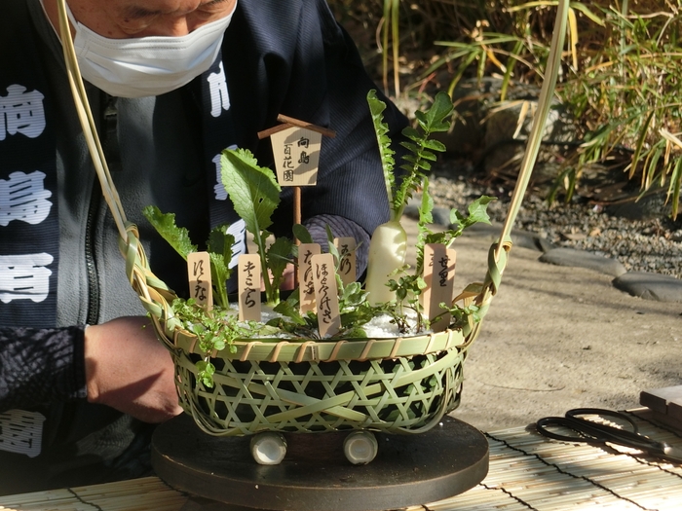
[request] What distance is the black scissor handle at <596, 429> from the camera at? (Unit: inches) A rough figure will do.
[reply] 47
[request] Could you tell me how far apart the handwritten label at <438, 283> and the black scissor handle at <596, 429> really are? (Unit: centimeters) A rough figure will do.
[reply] 27
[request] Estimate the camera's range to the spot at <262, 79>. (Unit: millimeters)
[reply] 1354
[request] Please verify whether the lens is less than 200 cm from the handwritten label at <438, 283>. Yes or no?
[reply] yes
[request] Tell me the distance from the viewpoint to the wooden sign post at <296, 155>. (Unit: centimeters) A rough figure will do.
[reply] 108
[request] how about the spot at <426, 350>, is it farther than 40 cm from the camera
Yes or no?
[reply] yes
